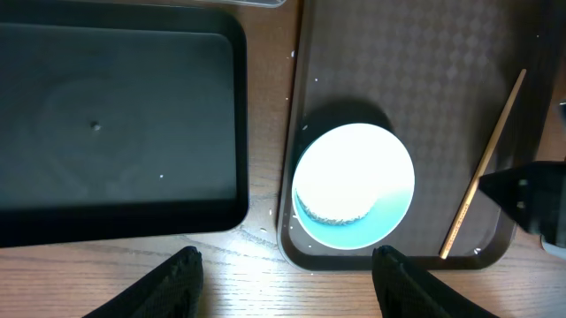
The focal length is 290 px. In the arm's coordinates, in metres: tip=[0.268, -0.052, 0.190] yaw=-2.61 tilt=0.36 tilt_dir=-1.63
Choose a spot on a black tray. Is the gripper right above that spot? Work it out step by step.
Black tray: pixel (125, 111)
Spot straight below the gripper: (244, 166)
Offset right in the image ≈ -0.106 m
Offset up in the image ≈ 0.049 m
Image right, in the arm's axes = (cos(yaw), sin(yaw)) = (cos(-2.61), sin(-2.61)) = (-0.862, -0.507)
Image up, in the arm's axes = (-sin(yaw), cos(yaw)) = (0.507, -0.862)
Move = offset right × image right + offset up × image up = -0.106 × (-0.862, -0.507) + 0.049 × (0.507, -0.862) = (0.116, 0.012) m
New position = tip + move = (0.268, -0.052) + (0.116, 0.012) = (0.384, -0.040) m
Length of the move = √(0.116² + 0.012²) = 0.117 m
Lined up (within 0.02 m)? 0.117 ≥ 0.02, so no
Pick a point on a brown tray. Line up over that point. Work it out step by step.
Brown tray: pixel (409, 64)
Spot straight below the gripper: (244, 166)
Offset right in the image ≈ 0.175 m
Offset up in the image ≈ 0.100 m
Image right, in the arm's axes = (cos(yaw), sin(yaw)) = (cos(-2.61), sin(-2.61)) = (-0.862, -0.507)
Image up, in the arm's axes = (-sin(yaw), cos(yaw)) = (0.507, -0.862)
Move = offset right × image right + offset up × image up = 0.175 × (-0.862, -0.507) + 0.100 × (0.507, -0.862) = (-0.100, -0.175) m
New position = tip + move = (0.268, -0.052) + (-0.100, -0.175) = (0.168, -0.227) m
Length of the move = √((-0.100)² + (-0.175)²) = 0.202 m
Lined up before the move (within 0.02 m)? 0.202 ≥ 0.02, so no
